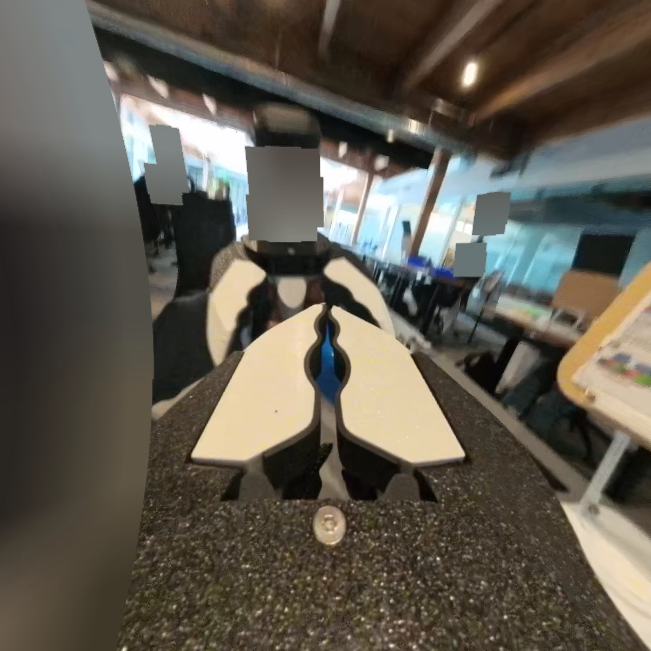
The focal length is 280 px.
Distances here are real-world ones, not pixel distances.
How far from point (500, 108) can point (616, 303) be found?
4964 mm

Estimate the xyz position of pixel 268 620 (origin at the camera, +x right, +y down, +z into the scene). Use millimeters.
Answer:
(-8, 40, 38)

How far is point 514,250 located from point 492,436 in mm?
5983

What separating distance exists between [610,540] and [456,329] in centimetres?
449.7

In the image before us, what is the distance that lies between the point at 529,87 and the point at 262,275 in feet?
16.09

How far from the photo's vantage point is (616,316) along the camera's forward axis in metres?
0.37

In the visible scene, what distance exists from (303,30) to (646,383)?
5.28 metres

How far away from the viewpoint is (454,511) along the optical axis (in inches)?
1.94

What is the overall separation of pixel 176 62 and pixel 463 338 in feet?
18.75

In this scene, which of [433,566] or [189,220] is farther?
[189,220]

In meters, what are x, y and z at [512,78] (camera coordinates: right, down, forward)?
(2.405, -3.158, 3.655)

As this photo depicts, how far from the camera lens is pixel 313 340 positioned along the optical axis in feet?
0.33

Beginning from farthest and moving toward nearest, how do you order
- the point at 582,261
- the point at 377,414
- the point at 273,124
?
the point at 582,261
the point at 273,124
the point at 377,414

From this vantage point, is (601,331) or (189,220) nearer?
(601,331)

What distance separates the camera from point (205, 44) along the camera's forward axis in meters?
3.82

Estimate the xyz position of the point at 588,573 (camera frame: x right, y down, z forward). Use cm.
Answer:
(4.3, 4.1, 4.5)

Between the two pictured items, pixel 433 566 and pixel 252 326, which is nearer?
pixel 433 566

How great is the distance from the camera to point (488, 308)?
7.044ft

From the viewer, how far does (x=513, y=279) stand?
189.95 inches

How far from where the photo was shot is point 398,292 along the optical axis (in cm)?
454.7

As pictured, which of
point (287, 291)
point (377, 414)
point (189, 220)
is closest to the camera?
point (377, 414)

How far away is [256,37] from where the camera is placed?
3903 millimetres

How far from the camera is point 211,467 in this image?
6.1 centimetres
